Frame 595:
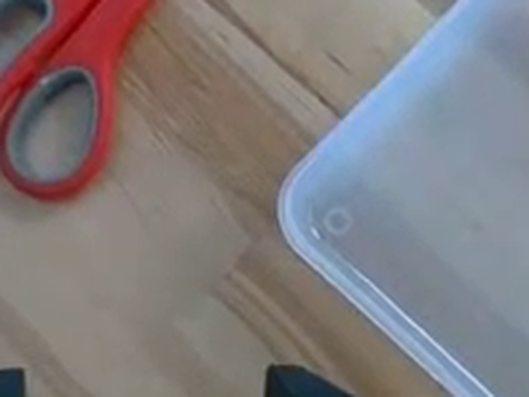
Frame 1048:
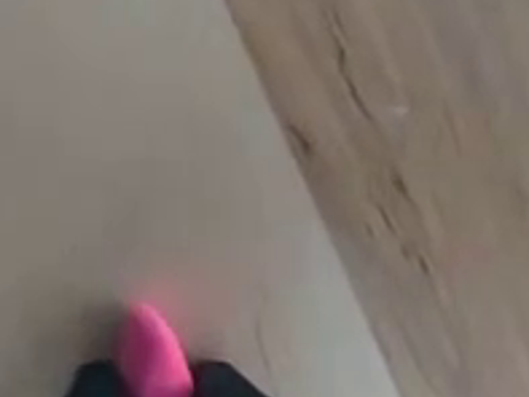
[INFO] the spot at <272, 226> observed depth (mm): 100
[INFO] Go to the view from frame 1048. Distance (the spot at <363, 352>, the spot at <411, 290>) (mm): 9
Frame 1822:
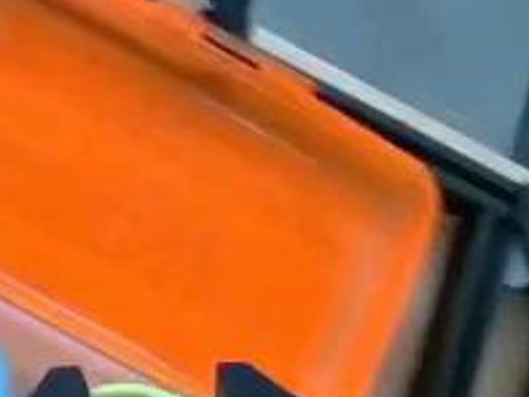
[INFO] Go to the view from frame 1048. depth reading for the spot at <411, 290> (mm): 106
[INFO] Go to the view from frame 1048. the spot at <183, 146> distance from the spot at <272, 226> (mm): 14
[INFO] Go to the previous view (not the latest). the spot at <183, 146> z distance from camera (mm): 94
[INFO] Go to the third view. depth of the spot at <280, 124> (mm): 403
